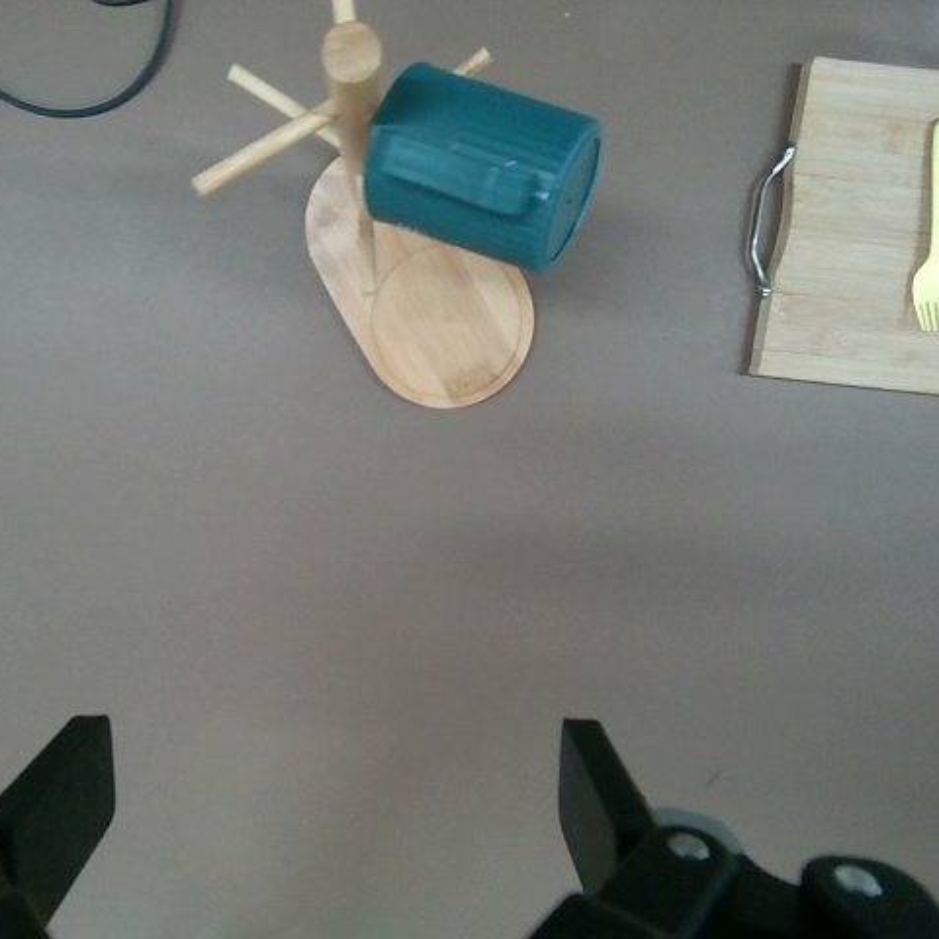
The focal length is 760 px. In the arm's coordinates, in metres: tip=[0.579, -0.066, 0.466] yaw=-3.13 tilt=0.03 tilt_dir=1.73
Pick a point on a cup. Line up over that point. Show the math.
Cup: pixel (482, 165)
Spot straight below the gripper: (369, 483)
Gap right in the picture: about 0.059 m
Gap up in the picture: about 0.180 m
Picture right, in the arm's axes = (cos(yaw), sin(yaw)) = (cos(-3.13), sin(-3.13)) = (-1.000, -0.012)
Picture up, in the arm's axes = (-sin(yaw), cos(yaw)) = (0.012, -1.000)
Move = gap right * picture right + gap up * picture up = 0.059 * (-1.000, -0.012) + 0.180 * (0.012, -1.000) = (-0.057, -0.181) m
Target = tip + move = (0.579, -0.066) + (-0.057, -0.181) = (0.522, -0.247) m
Length of the move = sqrt((-0.057)^2 + (-0.181)^2) = 0.190 m
Lined up already (within 0.02 m)? 0.190 >= 0.02, so no
